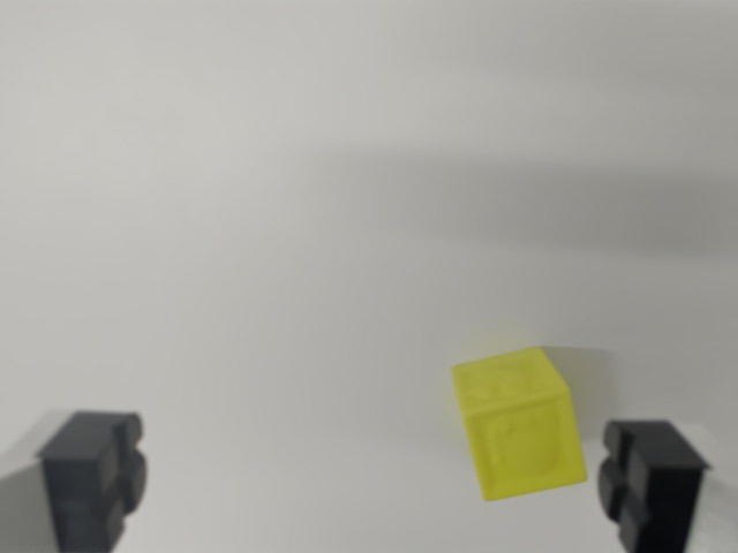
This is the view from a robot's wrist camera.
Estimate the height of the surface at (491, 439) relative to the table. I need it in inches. It's 2.0 in up.
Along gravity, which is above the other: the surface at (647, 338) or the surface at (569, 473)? The surface at (569, 473) is higher.
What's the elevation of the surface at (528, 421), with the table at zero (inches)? Its height is 2.0 in.
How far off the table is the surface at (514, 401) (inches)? It's 1.9 in up.
